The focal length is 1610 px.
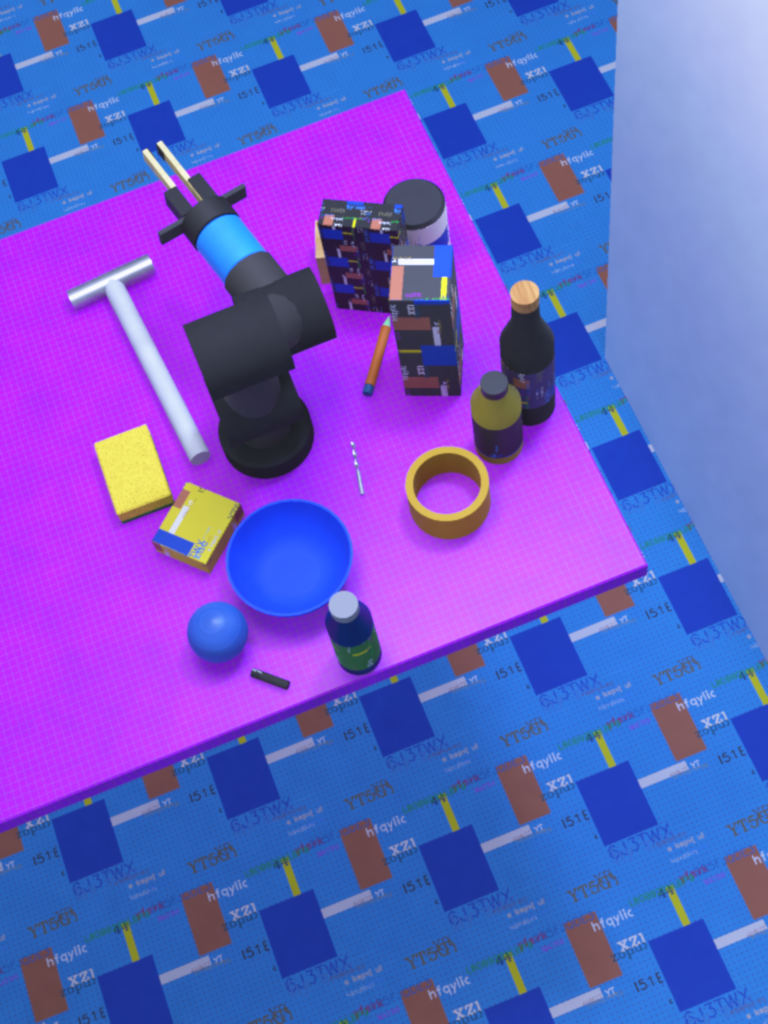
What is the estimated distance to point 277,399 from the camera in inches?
69.37

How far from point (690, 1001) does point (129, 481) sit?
3.998 ft

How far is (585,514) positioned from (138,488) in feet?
1.672

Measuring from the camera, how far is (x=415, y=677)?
2693mm

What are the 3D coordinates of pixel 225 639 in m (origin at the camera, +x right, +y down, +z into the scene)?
(-0.169, 0.136, 1.721)

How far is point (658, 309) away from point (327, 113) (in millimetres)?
1051

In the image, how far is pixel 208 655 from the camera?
1729 millimetres

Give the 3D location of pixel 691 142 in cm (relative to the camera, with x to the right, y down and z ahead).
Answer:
(39.2, -47.1, 205.5)

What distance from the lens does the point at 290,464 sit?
72.80 inches

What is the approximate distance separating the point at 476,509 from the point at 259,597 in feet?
0.850

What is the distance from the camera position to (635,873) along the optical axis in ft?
8.245

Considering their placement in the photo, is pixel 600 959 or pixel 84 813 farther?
pixel 84 813

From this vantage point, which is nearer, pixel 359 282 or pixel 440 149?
pixel 359 282

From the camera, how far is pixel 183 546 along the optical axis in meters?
1.807

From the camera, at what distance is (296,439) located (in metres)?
1.845

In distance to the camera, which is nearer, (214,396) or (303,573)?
(214,396)

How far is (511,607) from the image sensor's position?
69.47 inches
